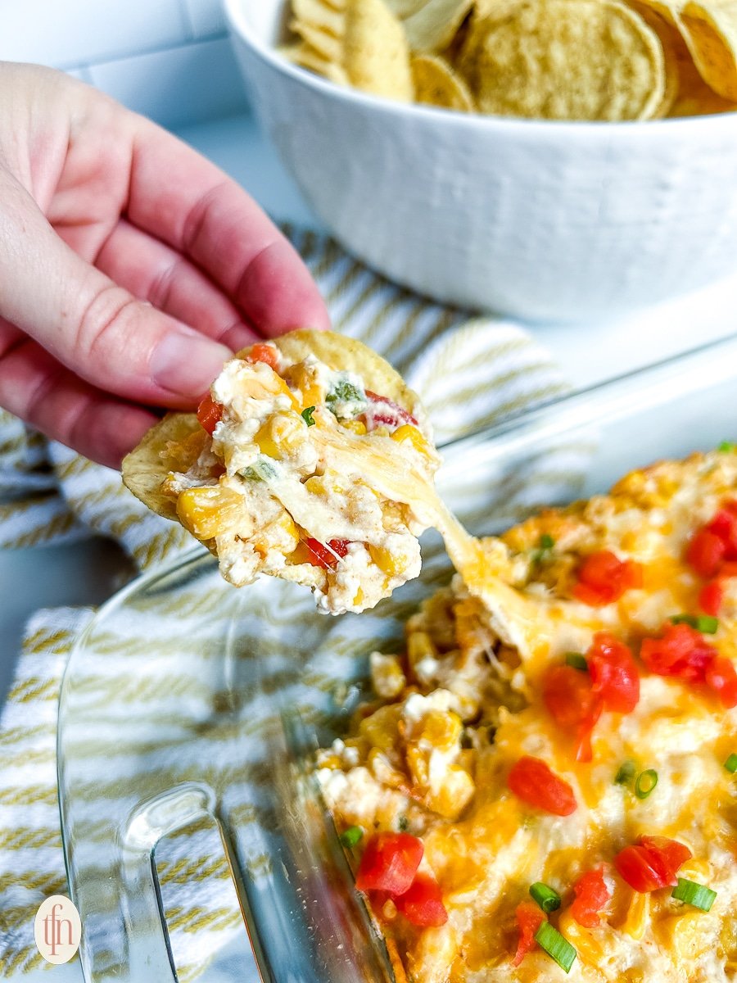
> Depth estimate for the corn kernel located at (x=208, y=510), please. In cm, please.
Roughly 24.0 centimeters
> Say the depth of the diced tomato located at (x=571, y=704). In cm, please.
Roughly 27.6 centimeters
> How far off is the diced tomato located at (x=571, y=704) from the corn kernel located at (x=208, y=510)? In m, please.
Roughly 0.084 meters
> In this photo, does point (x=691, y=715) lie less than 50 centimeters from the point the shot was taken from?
Yes
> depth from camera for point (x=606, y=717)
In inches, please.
Roughly 10.9 inches
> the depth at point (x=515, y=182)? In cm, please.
Roughly 29.5 centimeters
